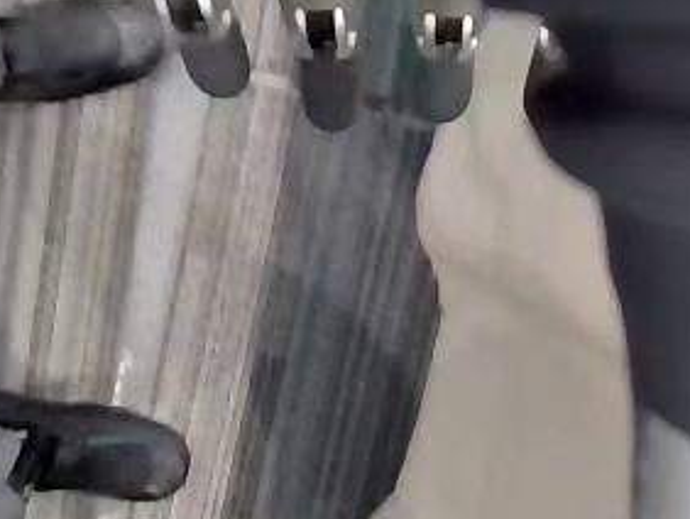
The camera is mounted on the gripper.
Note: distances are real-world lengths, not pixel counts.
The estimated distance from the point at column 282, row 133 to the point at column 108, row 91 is 135 millimetres.
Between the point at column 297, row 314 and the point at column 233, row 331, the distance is 54 millimetres.
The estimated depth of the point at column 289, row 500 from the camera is 674 millimetres.
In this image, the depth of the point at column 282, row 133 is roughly 608 millimetres.
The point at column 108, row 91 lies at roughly 581 millimetres from the camera.
